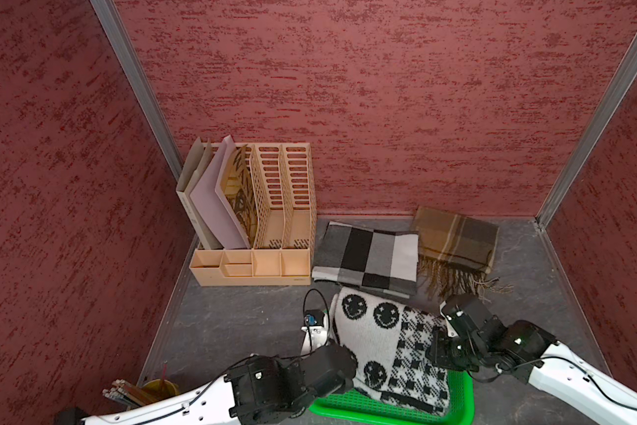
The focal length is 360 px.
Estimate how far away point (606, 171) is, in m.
0.97
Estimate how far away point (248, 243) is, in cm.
104.2
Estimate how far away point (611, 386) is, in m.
0.47
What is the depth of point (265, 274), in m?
1.03
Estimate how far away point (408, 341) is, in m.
0.79
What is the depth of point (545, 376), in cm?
49.6
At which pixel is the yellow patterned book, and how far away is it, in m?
(237, 190), 1.009 m
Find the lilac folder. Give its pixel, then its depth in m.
(219, 220), 0.990 m
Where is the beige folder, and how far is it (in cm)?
(206, 240), 99.3 cm
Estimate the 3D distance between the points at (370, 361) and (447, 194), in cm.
66.1
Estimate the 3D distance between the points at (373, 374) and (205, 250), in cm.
58.9
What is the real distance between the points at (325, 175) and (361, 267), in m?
0.32
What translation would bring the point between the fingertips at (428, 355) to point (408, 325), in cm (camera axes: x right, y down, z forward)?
-3.9, -5.8, 2.9
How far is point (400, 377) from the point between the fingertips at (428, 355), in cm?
7.9
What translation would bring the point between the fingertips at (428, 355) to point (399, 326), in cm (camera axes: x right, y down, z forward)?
-5.9, -5.2, 4.7
